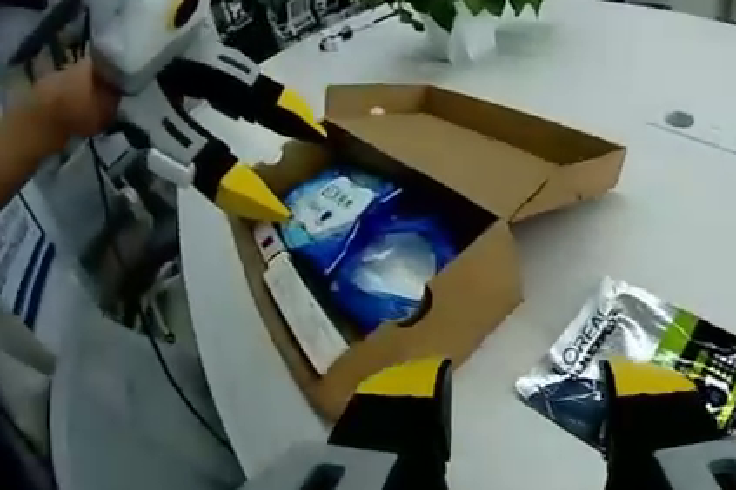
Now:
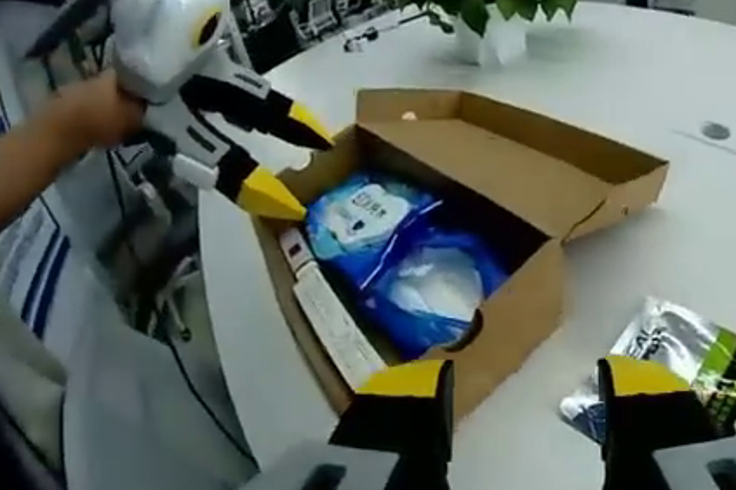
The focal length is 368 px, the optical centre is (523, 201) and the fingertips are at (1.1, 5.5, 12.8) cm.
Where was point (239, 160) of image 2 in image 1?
[217, 156]
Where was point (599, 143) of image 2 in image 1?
[556, 130]
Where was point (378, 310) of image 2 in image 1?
[341, 293]
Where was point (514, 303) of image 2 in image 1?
[466, 282]
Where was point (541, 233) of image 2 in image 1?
[491, 215]
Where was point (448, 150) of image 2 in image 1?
[411, 142]
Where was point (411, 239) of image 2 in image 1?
[374, 227]
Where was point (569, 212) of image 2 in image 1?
[517, 194]
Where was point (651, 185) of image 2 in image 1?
[608, 170]
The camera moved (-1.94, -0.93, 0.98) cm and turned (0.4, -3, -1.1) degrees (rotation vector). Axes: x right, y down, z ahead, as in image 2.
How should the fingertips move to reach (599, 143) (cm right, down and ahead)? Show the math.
In image 1: (556, 130)
Lens distortion: small
With the camera's turn undone = (556, 130) rotated by (-0.4, 3, 1.1) degrees = (577, 133)
Disparity in x = 577 - 599 = -22 px
Pixels from centre = 577 - 523 = 54 px
Depth = (focal length × move right - pixels from centre × move ahead) / disparity = (368 × (-1.94) - 54 × 0.98) / (-22) = (-713.92 - 52.92) / (-22) = -766.84 / (-22) = 34.9 cm
Right of the camera = (x - centre x) × depth / focal length = (599 - 523) × 34.9 / 368 = 7.2 cm
Down from the camera = (y - centre y) × depth / focal length = (143 - 201) × 34.9 / 368 = -5.5 cm
From the fingertips = (right, down, depth) - fingertips = (7.2, -5.5, 34.9) - (1.1, 5.5, 12.8) = (6.1, -11.0, 22.1) cm
Between the fingers? no
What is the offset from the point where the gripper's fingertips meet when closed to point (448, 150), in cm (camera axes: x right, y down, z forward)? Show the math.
In image 1: (411, 142)
Lens distortion: too large to triangulate
Depth ≈ 34.0 cm
Right of the camera ≈ -7.2 cm
Down from the camera ≈ -4.8 cm
From the fingertips = (right, down, depth) - fingertips = (-7.2, -4.8, 34.0) - (1.1, 5.5, 12.8) = (-8.3, -10.3, 21.2) cm
Between the fingers? no
